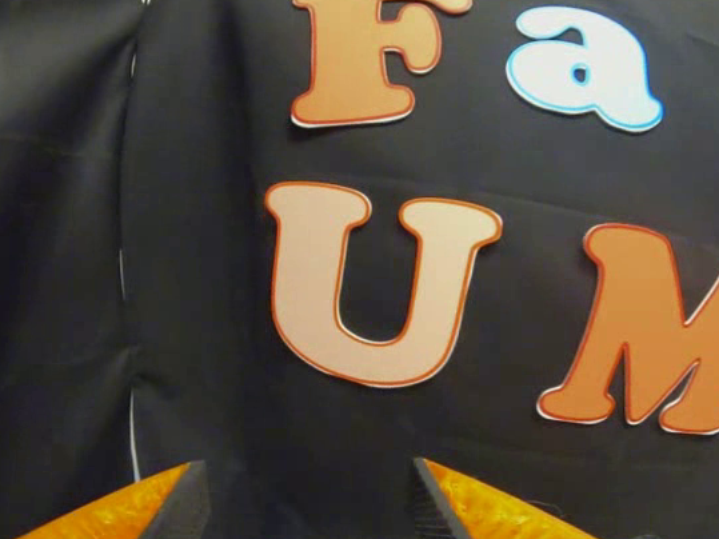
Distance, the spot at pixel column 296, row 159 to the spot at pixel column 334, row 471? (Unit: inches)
It comes to 22.4 in.
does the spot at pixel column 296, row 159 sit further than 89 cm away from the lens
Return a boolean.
false
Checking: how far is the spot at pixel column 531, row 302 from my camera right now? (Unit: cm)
That's 52.0 cm.
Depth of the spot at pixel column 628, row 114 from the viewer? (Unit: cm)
47.4 cm from the camera.
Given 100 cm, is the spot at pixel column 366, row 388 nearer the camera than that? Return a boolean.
true
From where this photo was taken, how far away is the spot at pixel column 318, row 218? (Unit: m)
0.591 m, roughly.
